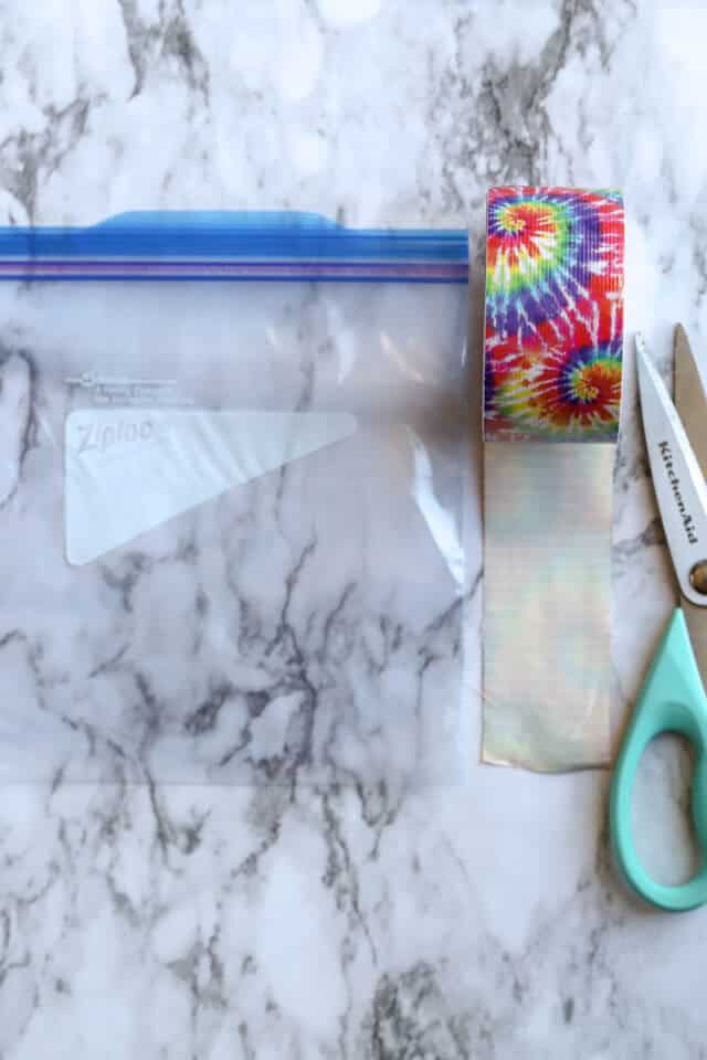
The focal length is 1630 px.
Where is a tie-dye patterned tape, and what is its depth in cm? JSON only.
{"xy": [552, 315], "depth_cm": 55.6}
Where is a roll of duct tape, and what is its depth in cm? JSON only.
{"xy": [549, 483], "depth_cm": 60.4}
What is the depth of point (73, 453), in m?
0.61
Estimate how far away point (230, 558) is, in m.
0.61
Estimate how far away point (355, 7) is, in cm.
61.6
